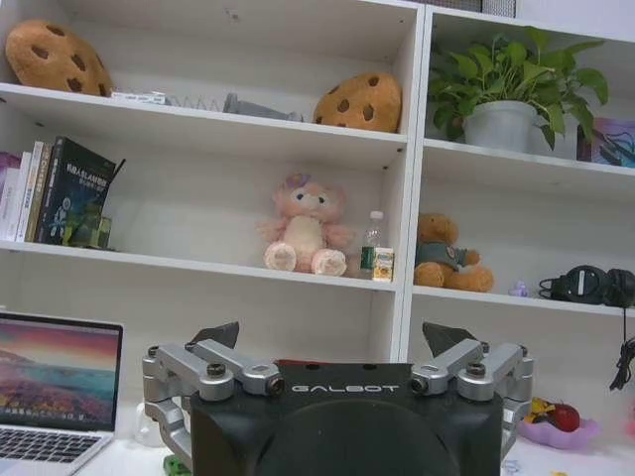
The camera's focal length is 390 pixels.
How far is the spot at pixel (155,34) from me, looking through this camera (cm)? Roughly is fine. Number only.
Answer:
114
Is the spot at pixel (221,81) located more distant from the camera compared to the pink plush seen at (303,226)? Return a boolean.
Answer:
true
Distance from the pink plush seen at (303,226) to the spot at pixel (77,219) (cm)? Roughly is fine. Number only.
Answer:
55
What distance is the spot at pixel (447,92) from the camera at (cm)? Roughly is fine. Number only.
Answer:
100
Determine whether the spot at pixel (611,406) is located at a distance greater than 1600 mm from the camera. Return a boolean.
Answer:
false
